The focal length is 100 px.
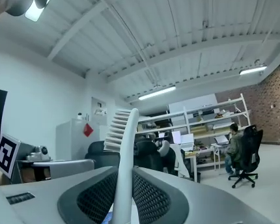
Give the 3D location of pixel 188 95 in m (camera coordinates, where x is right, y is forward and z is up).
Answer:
(2.823, 5.495, 0.959)

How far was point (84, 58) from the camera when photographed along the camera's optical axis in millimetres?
2496

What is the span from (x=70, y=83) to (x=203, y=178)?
548.1 cm

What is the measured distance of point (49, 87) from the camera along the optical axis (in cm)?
173.0

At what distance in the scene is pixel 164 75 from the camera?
4.278 m

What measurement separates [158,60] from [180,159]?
290.2cm

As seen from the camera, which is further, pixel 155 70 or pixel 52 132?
pixel 155 70

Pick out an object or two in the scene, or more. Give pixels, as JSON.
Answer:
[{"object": "white brush", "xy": [124, 164]}]

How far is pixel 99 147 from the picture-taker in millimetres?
1371

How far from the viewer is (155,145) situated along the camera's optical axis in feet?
5.527

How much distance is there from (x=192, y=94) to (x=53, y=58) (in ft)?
20.805

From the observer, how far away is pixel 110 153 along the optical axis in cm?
129.6

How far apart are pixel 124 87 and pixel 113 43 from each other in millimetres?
2445

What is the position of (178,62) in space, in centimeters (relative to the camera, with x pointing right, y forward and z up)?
(153.2, 360.4, 189.0)

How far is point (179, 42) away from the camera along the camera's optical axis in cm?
269.8

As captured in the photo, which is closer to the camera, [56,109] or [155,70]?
[56,109]

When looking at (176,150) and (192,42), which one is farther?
(192,42)

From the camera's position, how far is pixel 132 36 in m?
2.215
